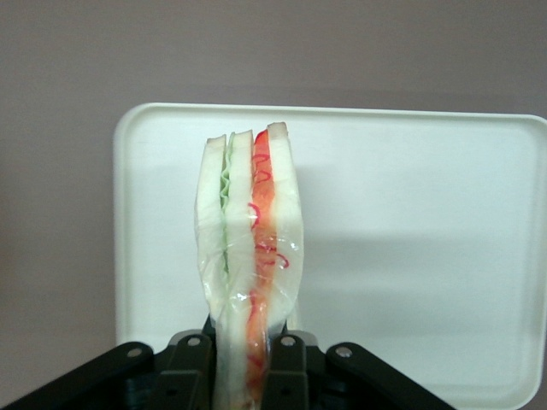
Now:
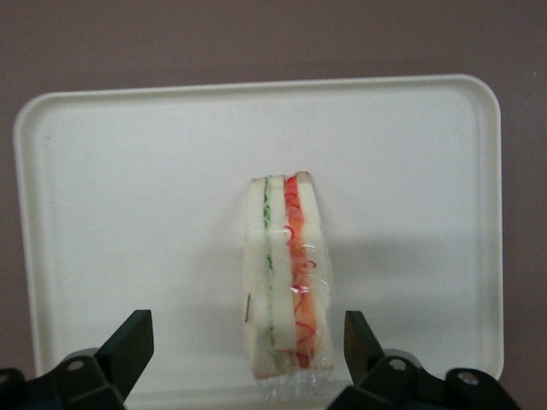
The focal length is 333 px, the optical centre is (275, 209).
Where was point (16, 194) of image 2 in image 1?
[112, 191]
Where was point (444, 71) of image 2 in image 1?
[514, 109]
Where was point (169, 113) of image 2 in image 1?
[256, 128]
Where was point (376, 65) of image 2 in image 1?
[450, 99]
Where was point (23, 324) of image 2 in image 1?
[109, 307]
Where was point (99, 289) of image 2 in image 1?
[178, 283]
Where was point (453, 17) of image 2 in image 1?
[528, 58]
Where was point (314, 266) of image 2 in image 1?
moved
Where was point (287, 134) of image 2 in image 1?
[361, 157]
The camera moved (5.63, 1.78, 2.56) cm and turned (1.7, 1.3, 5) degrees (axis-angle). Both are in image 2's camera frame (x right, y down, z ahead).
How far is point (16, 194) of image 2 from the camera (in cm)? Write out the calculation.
Match in image 1: (112, 191)
Lens distortion: small
Corrected for the turn = (112, 191) rotated by (-1.7, -1.3, -5) degrees = (102, 215)
Disparity in x = 102 − 16 = 86 px
Pixels from centre = 102 − 275 = -173 px
Depth = (focal length × move right − pixels from centre × move ahead) ÷ disparity = (333 × 5.63 − (-173) × 2.56) ÷ 86 = (1874.79 − (-442.88)) ÷ 86 = 2317.67 ÷ 86 = 26.9 cm
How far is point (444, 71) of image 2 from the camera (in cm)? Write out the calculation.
Match in image 1: (514, 109)
Lens distortion: small
Corrected for the turn = (514, 109) rotated by (-1.7, -1.3, -5) degrees = (492, 102)
Disparity in x = 492 − 444 = 48 px
Pixels from centre = 492 − 275 = 217 px
Depth = (focal length × move right − pixels from centre × move ahead) ÷ disparity = (333 × 5.63 − 217 × 2.56) ÷ 48 = (1874.79 − 555.52) ÷ 48 = 1319.27 ÷ 48 = 27.5 cm
